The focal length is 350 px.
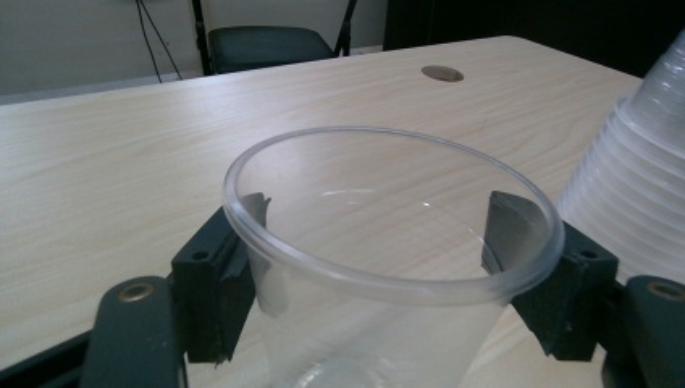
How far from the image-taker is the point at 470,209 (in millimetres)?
115

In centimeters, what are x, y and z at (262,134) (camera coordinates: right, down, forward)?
(-6.1, -4.5, 26.7)

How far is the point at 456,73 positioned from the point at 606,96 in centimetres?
16.8

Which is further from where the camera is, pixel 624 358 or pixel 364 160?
pixel 364 160

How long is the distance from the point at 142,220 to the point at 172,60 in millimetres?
1235

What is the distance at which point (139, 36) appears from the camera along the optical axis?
1141 mm

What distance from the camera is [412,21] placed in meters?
1.324

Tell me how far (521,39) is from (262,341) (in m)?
0.587

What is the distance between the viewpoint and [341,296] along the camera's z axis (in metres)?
0.061

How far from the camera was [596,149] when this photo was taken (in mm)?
138

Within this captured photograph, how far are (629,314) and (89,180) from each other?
256mm

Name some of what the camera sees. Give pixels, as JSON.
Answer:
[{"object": "single clear plastic cup", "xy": [386, 265]}]

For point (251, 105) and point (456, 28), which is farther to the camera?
point (456, 28)

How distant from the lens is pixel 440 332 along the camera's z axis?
0.215ft

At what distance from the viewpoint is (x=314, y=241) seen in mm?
128

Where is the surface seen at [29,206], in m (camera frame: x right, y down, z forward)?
(-0.173, 0.006, 0.192)

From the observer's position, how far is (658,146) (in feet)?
0.368

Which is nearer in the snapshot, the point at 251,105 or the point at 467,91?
the point at 251,105
